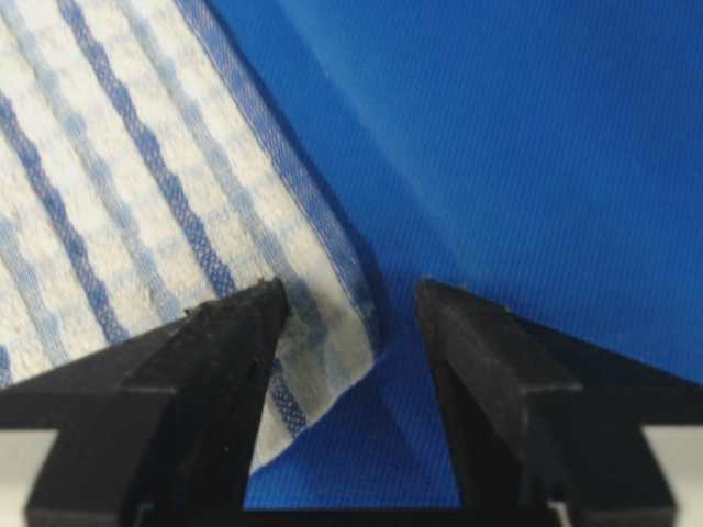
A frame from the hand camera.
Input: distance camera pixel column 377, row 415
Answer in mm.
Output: 161 mm.
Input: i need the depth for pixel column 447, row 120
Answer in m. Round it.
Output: 0.17 m.
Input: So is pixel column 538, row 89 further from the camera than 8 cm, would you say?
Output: Yep.
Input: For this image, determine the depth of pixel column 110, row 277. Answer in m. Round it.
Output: 0.17 m.
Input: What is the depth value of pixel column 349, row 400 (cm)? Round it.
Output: 16 cm.
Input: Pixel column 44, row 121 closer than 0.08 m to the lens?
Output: Nope.
